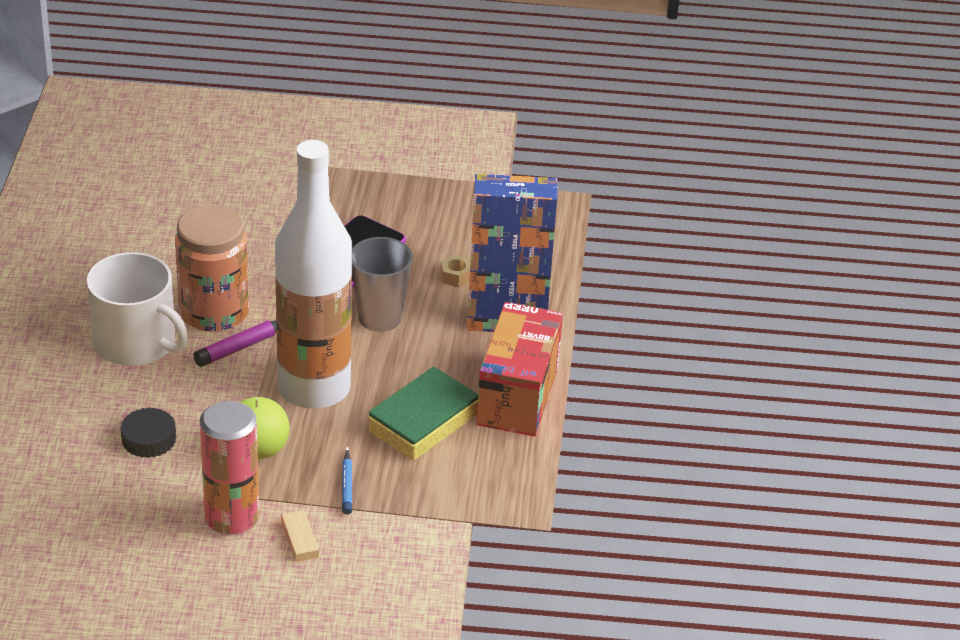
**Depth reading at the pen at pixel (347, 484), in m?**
2.17 m.

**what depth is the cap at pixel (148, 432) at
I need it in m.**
2.20 m.

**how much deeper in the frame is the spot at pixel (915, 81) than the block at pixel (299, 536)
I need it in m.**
1.91 m.

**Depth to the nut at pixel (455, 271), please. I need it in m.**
2.42 m.

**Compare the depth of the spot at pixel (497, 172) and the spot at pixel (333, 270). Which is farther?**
The spot at pixel (497, 172).

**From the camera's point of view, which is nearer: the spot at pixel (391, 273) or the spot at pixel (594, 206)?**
The spot at pixel (391, 273).

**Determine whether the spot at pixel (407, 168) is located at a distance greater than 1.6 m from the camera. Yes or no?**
Yes.

